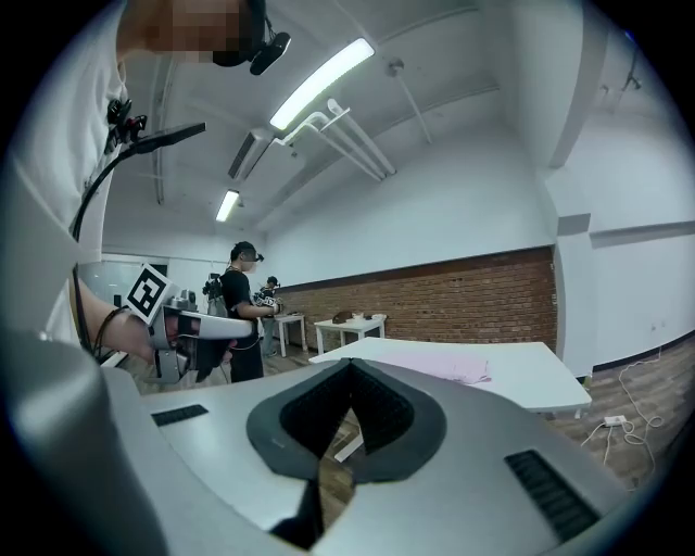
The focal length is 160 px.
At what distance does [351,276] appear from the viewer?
262.8 cm

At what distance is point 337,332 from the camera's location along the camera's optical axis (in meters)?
2.783

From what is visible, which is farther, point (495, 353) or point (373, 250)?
point (373, 250)

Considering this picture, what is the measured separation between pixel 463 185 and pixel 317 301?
9.607ft

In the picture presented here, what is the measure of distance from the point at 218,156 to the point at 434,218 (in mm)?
3201

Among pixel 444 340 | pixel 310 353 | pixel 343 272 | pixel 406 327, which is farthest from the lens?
pixel 310 353

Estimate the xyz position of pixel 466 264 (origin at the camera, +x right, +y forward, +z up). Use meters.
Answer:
(1.307, 1.627, 0.190)

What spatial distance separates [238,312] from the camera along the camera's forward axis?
104.6 cm

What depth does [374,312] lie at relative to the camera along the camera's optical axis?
2.356 m

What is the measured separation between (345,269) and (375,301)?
2.196ft

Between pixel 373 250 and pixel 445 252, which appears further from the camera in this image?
pixel 373 250

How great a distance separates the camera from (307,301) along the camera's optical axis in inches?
130.46

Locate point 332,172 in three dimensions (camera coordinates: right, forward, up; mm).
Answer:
(-293, 2372, 1777)

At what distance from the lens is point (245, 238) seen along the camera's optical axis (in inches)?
157.03

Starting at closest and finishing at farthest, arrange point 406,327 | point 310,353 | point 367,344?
point 367,344 → point 406,327 → point 310,353

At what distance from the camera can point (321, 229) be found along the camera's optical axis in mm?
2909

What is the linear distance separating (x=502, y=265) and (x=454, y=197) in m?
0.931

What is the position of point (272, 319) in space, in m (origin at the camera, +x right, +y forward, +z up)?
(-1.505, 2.915, -0.739)

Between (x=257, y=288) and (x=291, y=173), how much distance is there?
3.334m

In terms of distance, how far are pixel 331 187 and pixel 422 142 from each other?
5.532ft

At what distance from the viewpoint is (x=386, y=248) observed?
2.132 meters

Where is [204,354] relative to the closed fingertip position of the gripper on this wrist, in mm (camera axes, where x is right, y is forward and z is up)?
(-224, 89, -63)

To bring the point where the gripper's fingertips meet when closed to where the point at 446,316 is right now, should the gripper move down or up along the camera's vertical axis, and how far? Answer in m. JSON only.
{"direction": "down", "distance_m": 0.362}

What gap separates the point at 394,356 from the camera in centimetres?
83.6

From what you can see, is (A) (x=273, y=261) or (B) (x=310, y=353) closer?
(B) (x=310, y=353)

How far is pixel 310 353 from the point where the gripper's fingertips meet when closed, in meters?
3.369

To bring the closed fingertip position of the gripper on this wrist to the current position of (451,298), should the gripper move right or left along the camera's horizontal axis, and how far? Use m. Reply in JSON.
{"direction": "right", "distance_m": 1.170}
